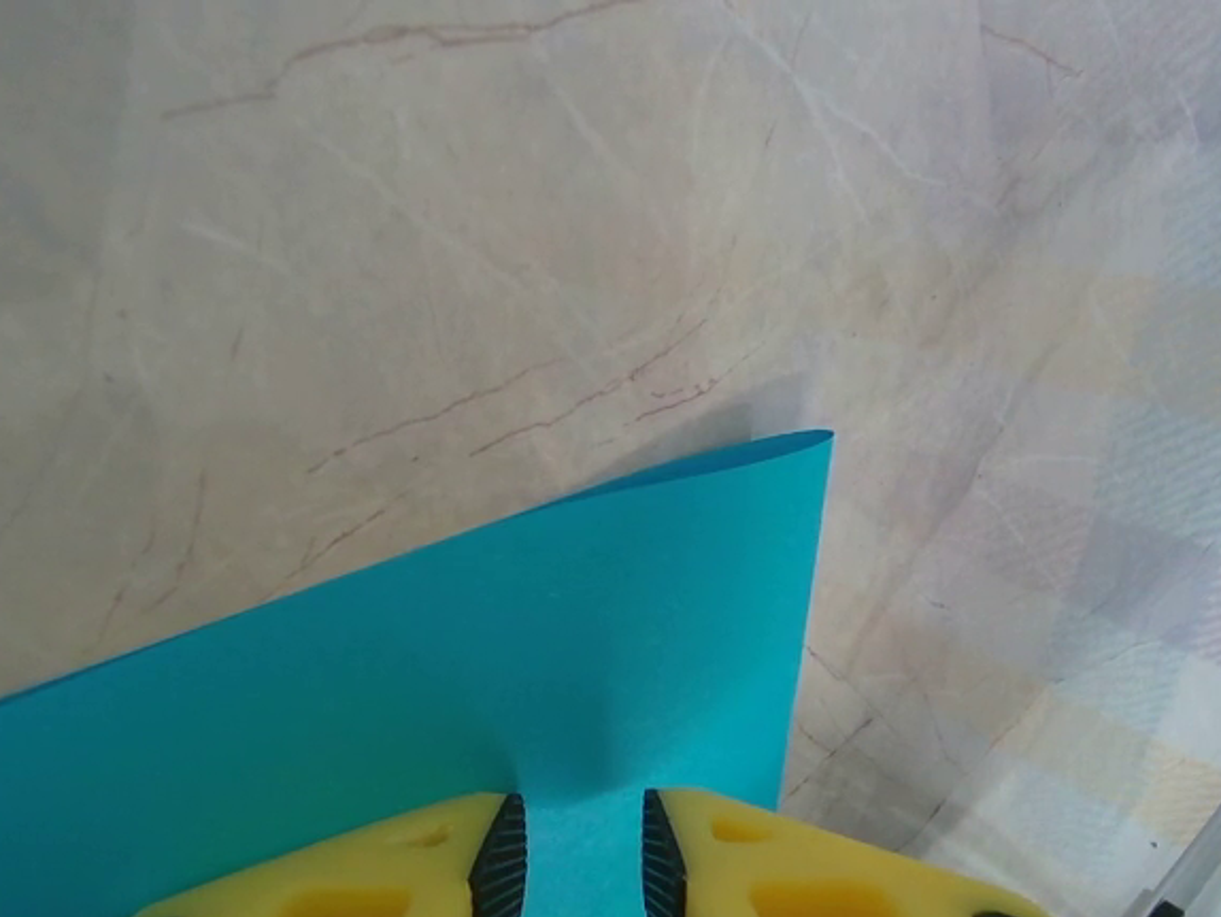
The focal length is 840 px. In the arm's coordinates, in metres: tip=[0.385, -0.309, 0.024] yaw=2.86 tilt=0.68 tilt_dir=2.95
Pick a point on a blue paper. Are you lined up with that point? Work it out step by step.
Blue paper: pixel (588, 649)
Where the gripper would land if lowered vertically: (565, 820)
Error right in the picture ≈ 0.003 m
Error up in the picture ≈ 0.022 m
Picture right, in the arm's axes = (cos(yaw), sin(yaw)) = (cos(2.86), sin(2.86)) = (-0.961, 0.278)
Picture up, in the arm's axes = (-sin(yaw), cos(yaw)) = (-0.278, -0.961)
Move = error right · picture right + error up · picture up = 0.003 · (-0.961, 0.278) + 0.022 · (-0.278, -0.961) = (-0.009, -0.020) m
Goal = tip + move = (0.385, -0.309) + (-0.009, -0.020) = (0.376, -0.329) m
Distance to move = √((-0.009)² + (-0.020)²) = 0.022 m
Lined up (within 0.02 m)? 0.022 ≥ 0.02, so no
